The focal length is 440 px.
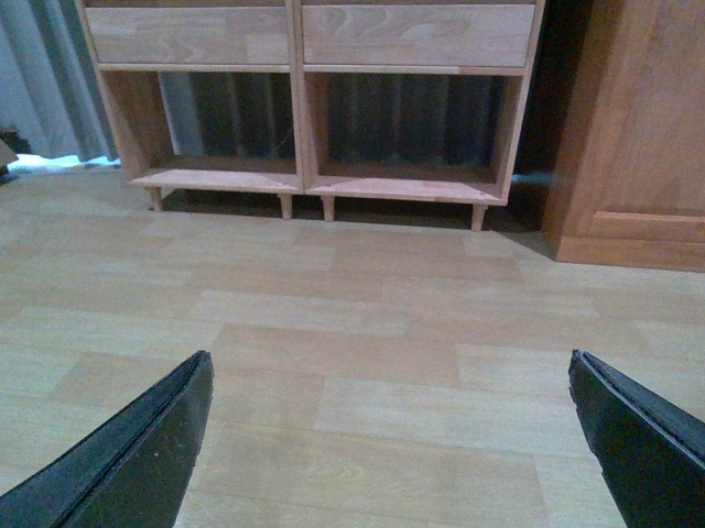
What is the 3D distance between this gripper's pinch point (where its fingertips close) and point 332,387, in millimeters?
713

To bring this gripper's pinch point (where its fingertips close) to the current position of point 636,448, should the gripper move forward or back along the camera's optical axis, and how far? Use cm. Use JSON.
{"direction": "back", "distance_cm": 2.1}

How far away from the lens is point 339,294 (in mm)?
1022

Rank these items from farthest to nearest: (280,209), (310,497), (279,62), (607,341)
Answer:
1. (280,209)
2. (279,62)
3. (607,341)
4. (310,497)

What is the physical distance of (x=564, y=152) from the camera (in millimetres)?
1125

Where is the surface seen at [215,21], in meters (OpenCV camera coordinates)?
(-0.345, -0.623, 1.092)

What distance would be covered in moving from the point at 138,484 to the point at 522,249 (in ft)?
4.042

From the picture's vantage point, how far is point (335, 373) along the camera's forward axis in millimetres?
816

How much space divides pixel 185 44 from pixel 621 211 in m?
1.197

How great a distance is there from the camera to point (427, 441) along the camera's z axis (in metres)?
0.690

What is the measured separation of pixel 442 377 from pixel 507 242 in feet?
1.875

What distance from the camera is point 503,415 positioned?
733 mm

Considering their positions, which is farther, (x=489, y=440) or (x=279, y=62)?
(x=279, y=62)

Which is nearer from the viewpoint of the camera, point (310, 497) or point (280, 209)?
point (310, 497)

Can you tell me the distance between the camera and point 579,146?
1045 mm

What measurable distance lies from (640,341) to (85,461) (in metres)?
1.041

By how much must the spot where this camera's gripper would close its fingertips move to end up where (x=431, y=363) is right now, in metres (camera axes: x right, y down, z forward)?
(0.142, 0.158, 0.738)

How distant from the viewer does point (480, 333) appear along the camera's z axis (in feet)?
2.988

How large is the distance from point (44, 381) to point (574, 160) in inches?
48.69

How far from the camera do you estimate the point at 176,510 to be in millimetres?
86

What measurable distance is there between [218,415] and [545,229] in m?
0.990

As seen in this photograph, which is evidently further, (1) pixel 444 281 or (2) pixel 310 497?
(1) pixel 444 281

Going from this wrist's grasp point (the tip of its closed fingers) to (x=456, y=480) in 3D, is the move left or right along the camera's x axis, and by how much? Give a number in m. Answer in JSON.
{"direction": "right", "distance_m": 0.143}

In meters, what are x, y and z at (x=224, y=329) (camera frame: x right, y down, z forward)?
(-0.270, 0.126, 0.919)

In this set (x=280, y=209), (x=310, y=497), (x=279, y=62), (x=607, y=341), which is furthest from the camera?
(x=280, y=209)

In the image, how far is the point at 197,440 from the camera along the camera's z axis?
9.3 centimetres

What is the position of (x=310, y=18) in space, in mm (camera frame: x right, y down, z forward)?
(-104, -612, 1060)
